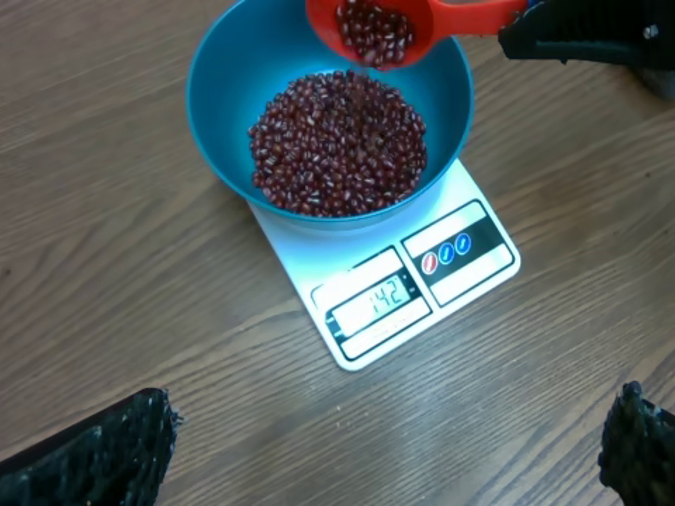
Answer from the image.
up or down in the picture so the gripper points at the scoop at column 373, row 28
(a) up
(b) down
a
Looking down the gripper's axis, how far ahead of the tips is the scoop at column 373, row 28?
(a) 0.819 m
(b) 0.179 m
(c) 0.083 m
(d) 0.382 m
b
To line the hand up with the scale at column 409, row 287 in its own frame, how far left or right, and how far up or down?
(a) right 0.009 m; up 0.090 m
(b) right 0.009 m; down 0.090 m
b
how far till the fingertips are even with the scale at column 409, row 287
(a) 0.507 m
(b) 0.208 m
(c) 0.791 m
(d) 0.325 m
b
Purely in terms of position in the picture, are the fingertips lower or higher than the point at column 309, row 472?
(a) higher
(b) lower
a
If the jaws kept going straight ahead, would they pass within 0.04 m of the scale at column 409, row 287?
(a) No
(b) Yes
a
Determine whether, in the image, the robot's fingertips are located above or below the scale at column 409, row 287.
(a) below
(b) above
a
